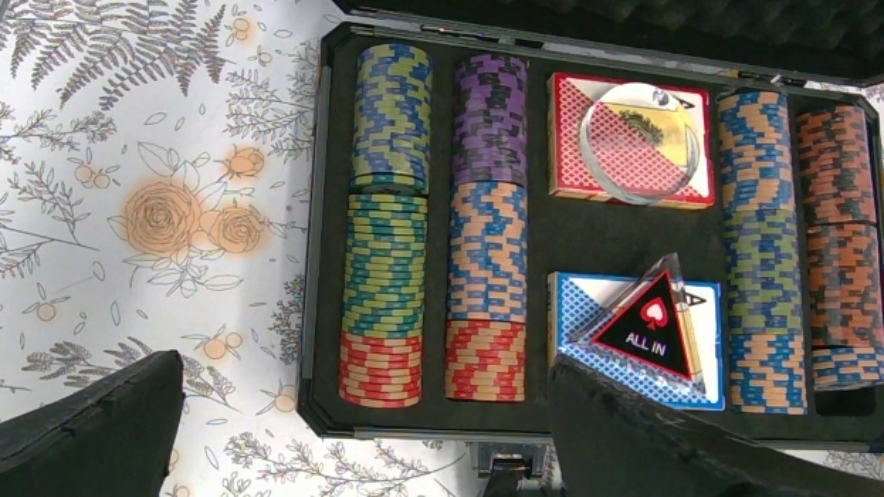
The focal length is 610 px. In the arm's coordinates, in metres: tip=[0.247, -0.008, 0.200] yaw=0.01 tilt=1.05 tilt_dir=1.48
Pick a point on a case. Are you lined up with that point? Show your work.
Case: at (793, 13)
Going straight down, the gripper lands at: (313, 379)
Offset right in the picture: about 0.256 m
Offset up in the picture: about 0.196 m
Picture right, in the arm's axes = (cos(yaw), sin(yaw)) = (cos(0.01), sin(0.01)) = (1.000, 0.010)
Picture up, in the arm's axes = (-sin(yaw), cos(yaw)) = (-0.010, 1.000)
Move = offset right * picture right + offset up * picture up = 0.256 * (1.000, 0.010) + 0.196 * (-0.010, 1.000) = (0.254, 0.199) m
Target = tip + move = (0.247, -0.008) + (0.254, 0.199) = (0.501, 0.191) m
Length of the move = sqrt(0.254^2 + 0.199^2) = 0.323 m
Lined up (within 0.02 m)? 0.323 >= 0.02, so no
